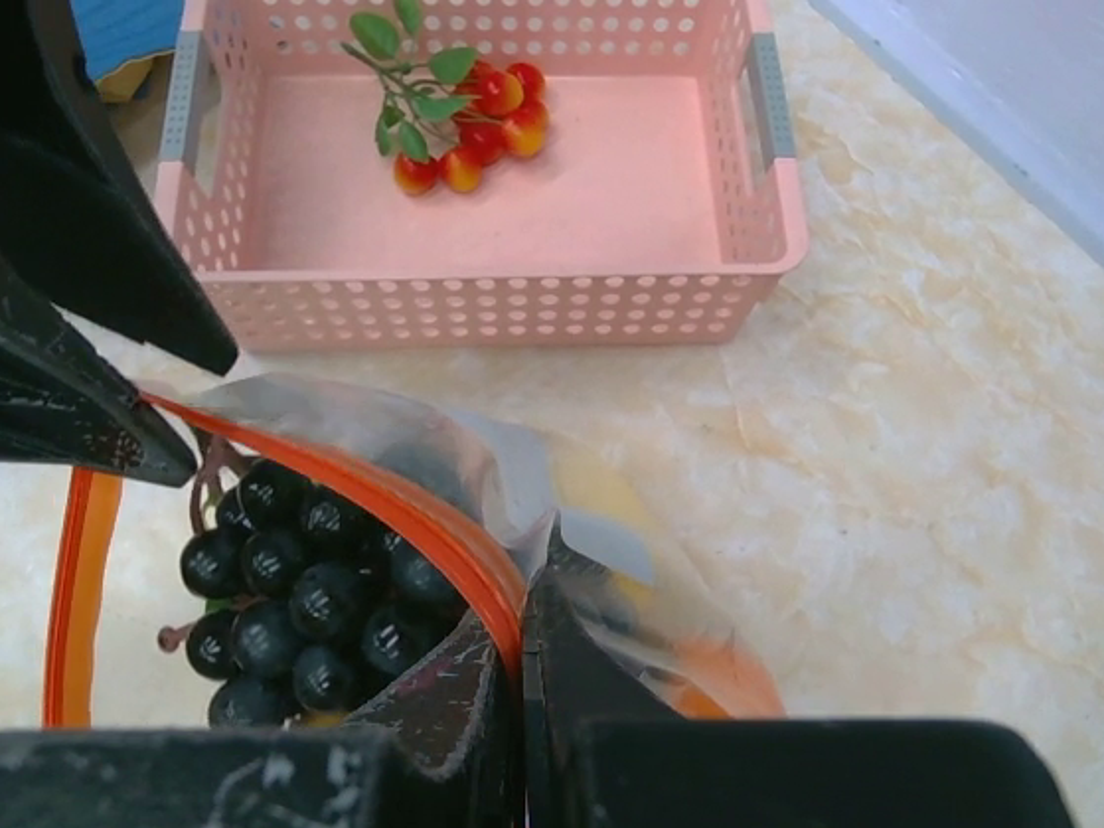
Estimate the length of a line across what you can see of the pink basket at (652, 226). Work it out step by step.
Actual size ~ 29.6 cm
Opposite edges: (160, 175), (798, 175)
Size in pixels = 798 - 160 = 638 px
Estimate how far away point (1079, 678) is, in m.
0.375
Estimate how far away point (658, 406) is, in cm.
41.3
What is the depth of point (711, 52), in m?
0.455
